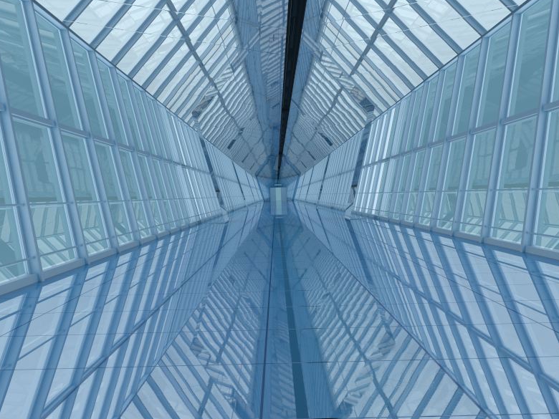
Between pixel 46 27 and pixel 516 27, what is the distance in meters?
27.6

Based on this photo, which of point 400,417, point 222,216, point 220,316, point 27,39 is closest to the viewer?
point 400,417

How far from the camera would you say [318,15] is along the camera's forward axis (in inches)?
356

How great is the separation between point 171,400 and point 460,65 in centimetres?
1467

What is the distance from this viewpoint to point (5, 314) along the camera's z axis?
6.03m

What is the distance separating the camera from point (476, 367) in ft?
13.0

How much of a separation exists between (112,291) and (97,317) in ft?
5.20

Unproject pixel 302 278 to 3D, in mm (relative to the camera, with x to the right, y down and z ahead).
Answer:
(274, 768, 7998)

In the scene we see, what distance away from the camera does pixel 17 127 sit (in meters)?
29.6

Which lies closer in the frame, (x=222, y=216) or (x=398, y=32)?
(x=398, y=32)

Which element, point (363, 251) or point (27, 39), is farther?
point (27, 39)

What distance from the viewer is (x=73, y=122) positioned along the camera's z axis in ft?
91.5

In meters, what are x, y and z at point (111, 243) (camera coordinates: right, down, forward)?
(-3.21, 0.62, 12.36)

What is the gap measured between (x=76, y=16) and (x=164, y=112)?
519 inches

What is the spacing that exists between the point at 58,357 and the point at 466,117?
93.7 ft

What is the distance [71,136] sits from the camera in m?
27.4

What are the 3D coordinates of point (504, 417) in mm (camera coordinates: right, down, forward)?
(983, 855, 3154)

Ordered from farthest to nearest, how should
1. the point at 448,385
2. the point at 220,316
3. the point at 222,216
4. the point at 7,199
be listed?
the point at 7,199 → the point at 222,216 → the point at 220,316 → the point at 448,385

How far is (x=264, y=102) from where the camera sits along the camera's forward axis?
727 inches

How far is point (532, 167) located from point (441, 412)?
801 cm

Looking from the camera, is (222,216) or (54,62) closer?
(222,216)

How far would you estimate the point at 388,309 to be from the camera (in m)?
5.80

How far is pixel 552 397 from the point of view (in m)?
3.41
